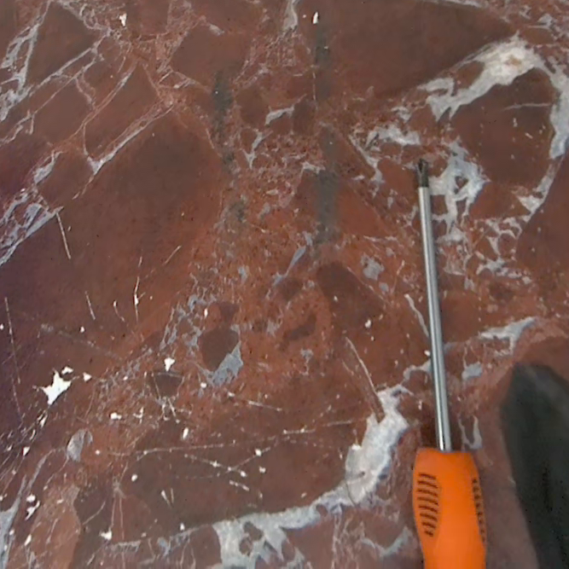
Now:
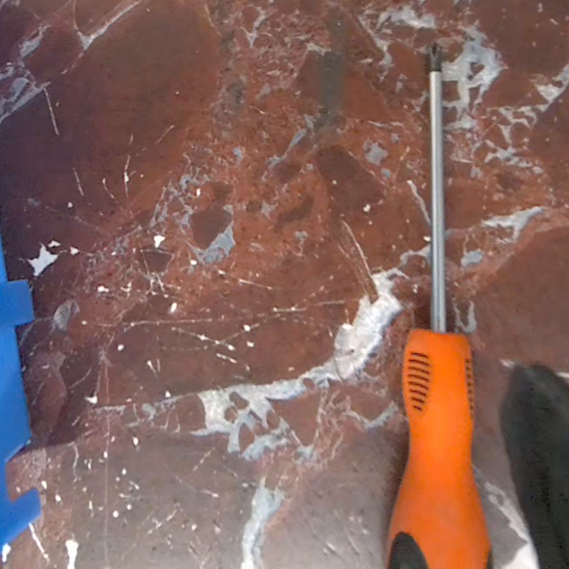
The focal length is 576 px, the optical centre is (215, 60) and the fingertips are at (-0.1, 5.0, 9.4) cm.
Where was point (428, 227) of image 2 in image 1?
[428, 341]
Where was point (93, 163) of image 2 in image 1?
[104, 286]
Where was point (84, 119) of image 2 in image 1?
[95, 243]
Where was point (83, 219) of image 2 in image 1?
[95, 344]
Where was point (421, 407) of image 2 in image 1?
[433, 532]
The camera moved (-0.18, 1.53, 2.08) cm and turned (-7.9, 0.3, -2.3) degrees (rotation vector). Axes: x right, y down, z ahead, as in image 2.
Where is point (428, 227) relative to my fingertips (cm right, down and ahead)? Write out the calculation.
Same point in image 1: (428, 341)
Lens distortion: small, but non-square pixels can throw off triangulation
Depth by eye ≈ 21.4 cm
Right of the camera ≈ 7.9 cm
Down from the camera ≈ 5.8 cm
From the fingertips = (right, down, depth) − fingertips = (7.9, 5.8, 21.4) − (-0.1, 5.0, 9.4) = (8.0, 0.8, 12.0) cm
Between the fingers? no
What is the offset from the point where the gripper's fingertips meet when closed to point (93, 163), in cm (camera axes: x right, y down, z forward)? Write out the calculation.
Same point in image 1: (104, 286)
Lens distortion: small, but non-square pixels can throw off triangulation
Depth by eye ≈ 25.0 cm
Right of the camera ≈ -5.3 cm
Down from the camera ≈ 4.2 cm
From the fingertips = (right, down, depth) − fingertips = (-5.3, 4.2, 25.0) − (-0.1, 5.0, 9.4) = (-5.2, -0.8, 15.6) cm
Between the fingers? no
